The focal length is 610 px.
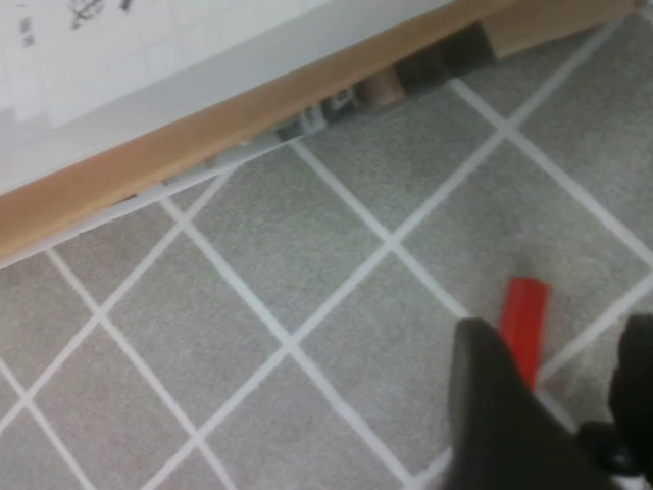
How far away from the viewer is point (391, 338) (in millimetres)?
165

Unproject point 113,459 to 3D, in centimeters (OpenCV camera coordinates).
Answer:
(-6.3, 6.4, 19.1)

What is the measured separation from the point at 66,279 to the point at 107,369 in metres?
0.032

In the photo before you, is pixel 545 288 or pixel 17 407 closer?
pixel 545 288

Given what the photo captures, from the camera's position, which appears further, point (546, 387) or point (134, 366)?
point (134, 366)

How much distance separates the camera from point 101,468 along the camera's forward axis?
192mm

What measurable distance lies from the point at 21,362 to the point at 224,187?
0.091 m

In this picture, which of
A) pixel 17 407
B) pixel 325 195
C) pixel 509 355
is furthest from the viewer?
pixel 17 407

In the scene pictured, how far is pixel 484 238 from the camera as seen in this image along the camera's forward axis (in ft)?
0.522

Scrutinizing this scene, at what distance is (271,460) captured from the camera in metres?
0.175

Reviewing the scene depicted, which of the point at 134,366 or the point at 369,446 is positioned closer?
the point at 369,446

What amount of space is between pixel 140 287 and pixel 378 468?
0.088 m

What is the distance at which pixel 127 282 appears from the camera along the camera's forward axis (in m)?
0.192

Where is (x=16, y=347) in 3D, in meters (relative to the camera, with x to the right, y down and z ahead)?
(-0.099, 0.031, 0.203)

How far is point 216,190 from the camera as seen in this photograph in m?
0.183

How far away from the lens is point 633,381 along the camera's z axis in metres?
0.111

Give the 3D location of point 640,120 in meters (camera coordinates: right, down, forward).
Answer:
(0.077, -0.031, 0.149)

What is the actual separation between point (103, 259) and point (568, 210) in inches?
5.36

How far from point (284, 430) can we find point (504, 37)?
120mm

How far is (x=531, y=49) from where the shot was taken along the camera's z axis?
15.7 cm

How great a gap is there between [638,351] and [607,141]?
63 mm

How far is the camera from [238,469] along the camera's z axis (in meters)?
0.178

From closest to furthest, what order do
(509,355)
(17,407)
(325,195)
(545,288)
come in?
(509,355)
(545,288)
(325,195)
(17,407)
